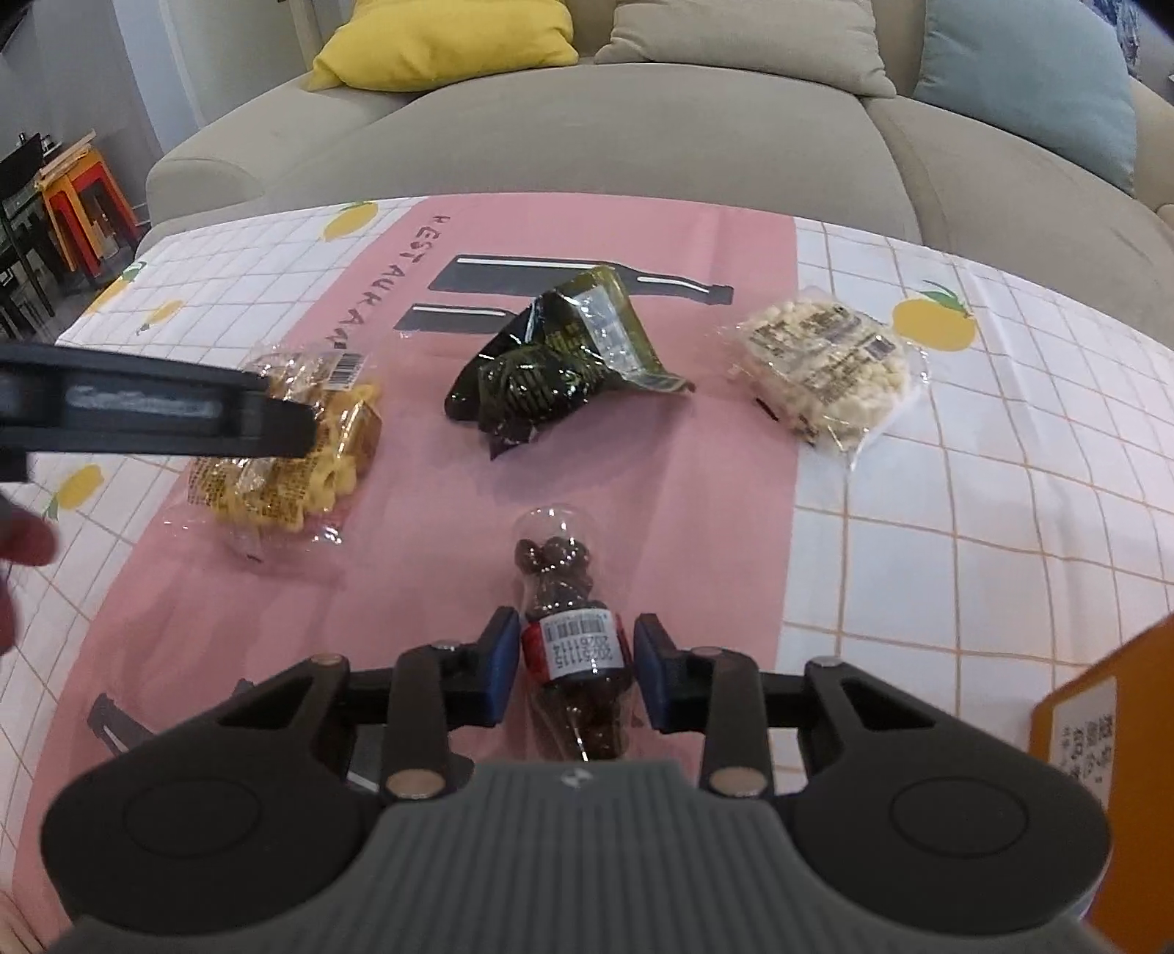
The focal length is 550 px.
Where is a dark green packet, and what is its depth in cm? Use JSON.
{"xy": [580, 343], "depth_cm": 22.2}
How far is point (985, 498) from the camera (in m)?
0.185
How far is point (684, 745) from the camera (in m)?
0.133
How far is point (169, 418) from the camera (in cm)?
10.5
